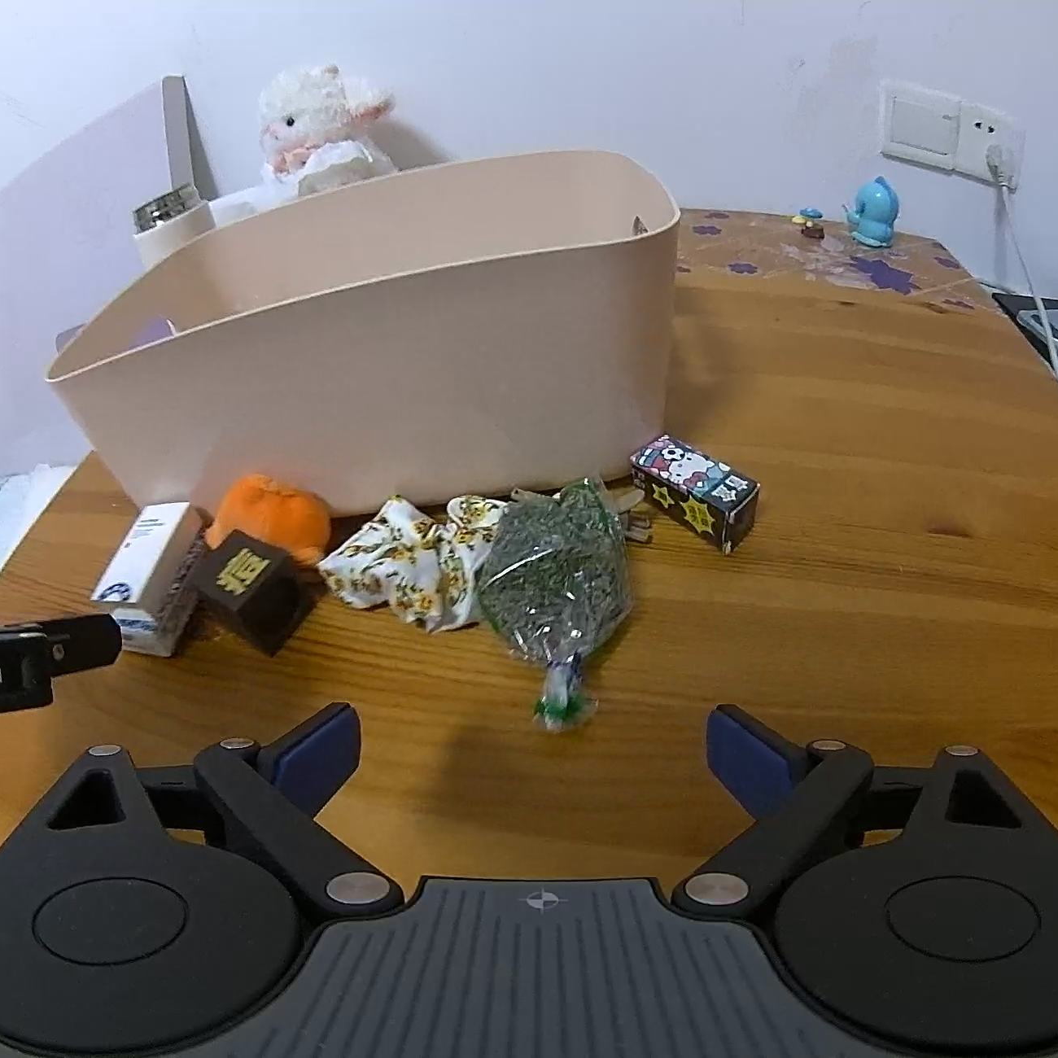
- Between the cartoon-printed box located at (697, 489) and the beige plastic basket located at (383, 383), which is wider in real life?
- The beige plastic basket
- In the photo, is the beige plastic basket located at (383, 383) further right or further left than the cartoon-printed box located at (697, 489)?
- Left
- The beige plastic basket located at (383, 383) stays where it is. Does the blue figurine need to be moved left or right to reach it?
- Left
- The gold character located at (244, 569) needs to end up where the orange plush located at (273, 509) is; how far left/right, up/down and forward/back should it go by the camera's axes? Measure in cm.
- Right 0.7 cm; up 2.5 cm; forward 1.3 cm
- Measured from the gold character, is the beige plastic basket located at (383, 383) up or down in the camera frame?
- Up
- which way does the floral cloth located at (416, 570) need to move to get to the blue figurine? left or right?
- Right
- compared to the blue figurine, is the orange plush farther from or closer to the camera?
- Closer
